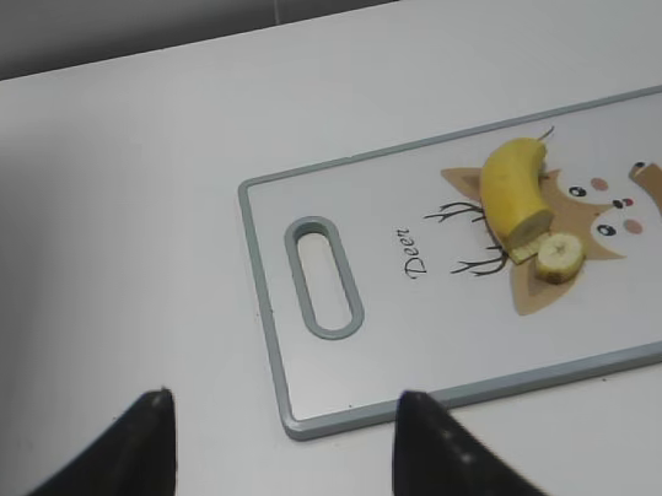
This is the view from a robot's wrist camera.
> In this wrist-cam shot, is the banana at (561, 252) on the left or the right side of the fingers?
right
> What is the projected distance from the fingertips to the grey-rimmed board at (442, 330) along the approach direction in cm? No need to be exact.
23 centimetres
> Give the lateral move that would center the gripper on the grey-rimmed board. Report lengths in cm. No need to be exact.
10 centimetres to the right
> What is the distance between the camera and the banana at (561, 252) in cm? No need to be exact.
38 centimetres
